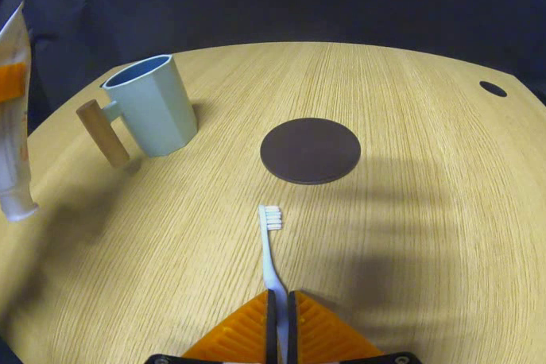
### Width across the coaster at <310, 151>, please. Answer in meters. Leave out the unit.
0.084

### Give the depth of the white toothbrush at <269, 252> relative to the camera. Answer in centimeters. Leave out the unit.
15.3

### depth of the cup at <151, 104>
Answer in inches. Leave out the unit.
7.2

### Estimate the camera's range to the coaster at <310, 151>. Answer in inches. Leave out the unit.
8.1

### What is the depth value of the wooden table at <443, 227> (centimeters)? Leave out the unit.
14.5

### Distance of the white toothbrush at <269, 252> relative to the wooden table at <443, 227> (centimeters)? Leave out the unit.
11.9

